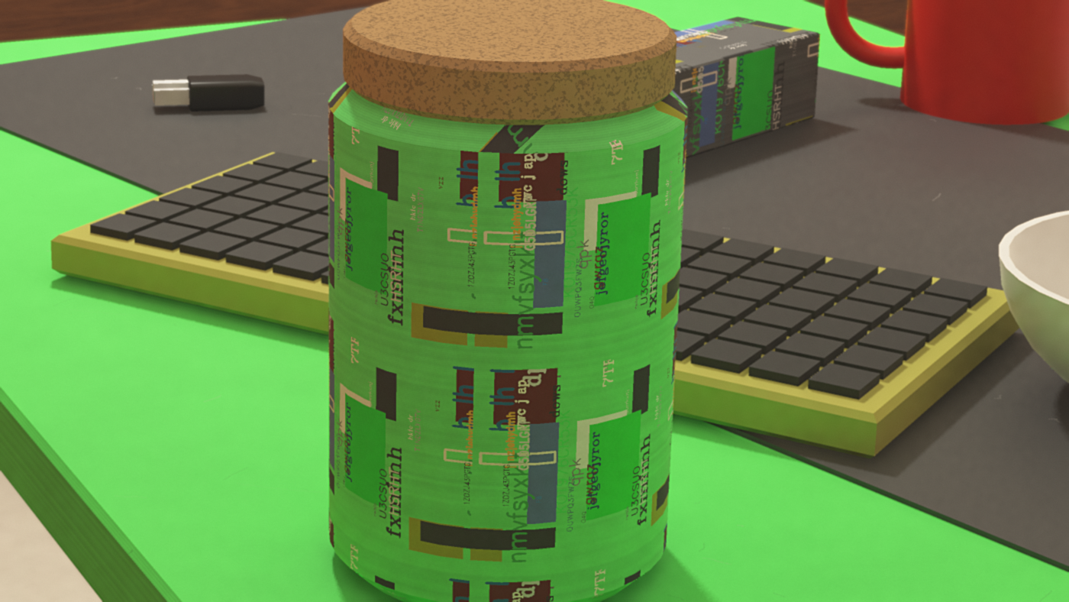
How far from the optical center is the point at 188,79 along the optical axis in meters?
1.03

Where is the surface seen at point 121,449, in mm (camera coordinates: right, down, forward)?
(-118, 42, 685)

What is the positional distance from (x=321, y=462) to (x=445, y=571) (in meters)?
0.11

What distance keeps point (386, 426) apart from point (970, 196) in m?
0.42

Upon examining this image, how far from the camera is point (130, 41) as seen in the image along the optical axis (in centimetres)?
115.8

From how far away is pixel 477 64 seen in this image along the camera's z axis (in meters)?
0.55

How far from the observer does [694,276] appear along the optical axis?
2.579 ft

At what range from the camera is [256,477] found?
2.195 ft

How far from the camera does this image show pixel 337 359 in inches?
23.28

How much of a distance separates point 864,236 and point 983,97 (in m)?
0.18

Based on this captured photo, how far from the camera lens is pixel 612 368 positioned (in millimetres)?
573

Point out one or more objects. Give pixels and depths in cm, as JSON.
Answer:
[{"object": "jar", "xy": [503, 297], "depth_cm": 55.8}]

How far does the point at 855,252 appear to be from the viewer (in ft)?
2.86

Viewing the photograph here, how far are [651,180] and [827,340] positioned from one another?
0.599ft

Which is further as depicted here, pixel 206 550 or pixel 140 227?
pixel 140 227

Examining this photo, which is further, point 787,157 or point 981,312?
point 787,157

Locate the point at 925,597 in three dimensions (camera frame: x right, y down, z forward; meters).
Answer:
(0.099, 0.075, 0.609)

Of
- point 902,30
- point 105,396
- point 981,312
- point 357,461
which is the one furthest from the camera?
point 902,30
